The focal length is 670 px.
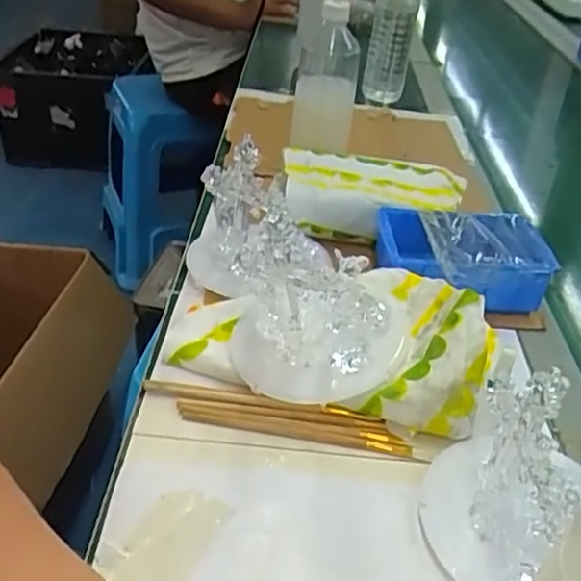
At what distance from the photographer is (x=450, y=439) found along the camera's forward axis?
45.0cm

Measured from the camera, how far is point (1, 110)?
248.7 cm

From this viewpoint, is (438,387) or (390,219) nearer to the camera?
(438,387)

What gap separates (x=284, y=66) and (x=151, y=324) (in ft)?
1.888

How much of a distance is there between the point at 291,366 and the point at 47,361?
0.902 m

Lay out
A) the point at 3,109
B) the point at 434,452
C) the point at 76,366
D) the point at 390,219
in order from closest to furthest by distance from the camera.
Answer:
the point at 434,452, the point at 390,219, the point at 76,366, the point at 3,109

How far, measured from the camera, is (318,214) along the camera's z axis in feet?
2.119

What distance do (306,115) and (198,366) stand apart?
1.663 ft

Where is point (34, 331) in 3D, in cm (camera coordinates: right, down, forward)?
(-47.7, 7.6, 125.1)

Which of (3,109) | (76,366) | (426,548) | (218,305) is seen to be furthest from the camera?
(3,109)

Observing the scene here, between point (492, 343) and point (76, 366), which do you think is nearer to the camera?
point (492, 343)

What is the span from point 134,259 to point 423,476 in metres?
1.602

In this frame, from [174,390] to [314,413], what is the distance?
10.2 cm

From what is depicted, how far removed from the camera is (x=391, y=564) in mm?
382

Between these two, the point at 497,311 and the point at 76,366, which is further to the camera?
the point at 76,366

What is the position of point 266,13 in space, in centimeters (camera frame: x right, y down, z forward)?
(-5.4, -63.7, 153.0)

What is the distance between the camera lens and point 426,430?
45.3cm

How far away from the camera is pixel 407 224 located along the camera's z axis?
60.5cm

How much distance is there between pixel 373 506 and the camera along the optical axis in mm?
411

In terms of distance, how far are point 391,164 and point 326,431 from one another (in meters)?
0.340

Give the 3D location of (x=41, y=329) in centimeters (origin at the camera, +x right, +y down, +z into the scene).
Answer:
(-46.1, 7.2, 124.7)

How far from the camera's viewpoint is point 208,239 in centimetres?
63.7

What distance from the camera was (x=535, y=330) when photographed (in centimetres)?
57.5
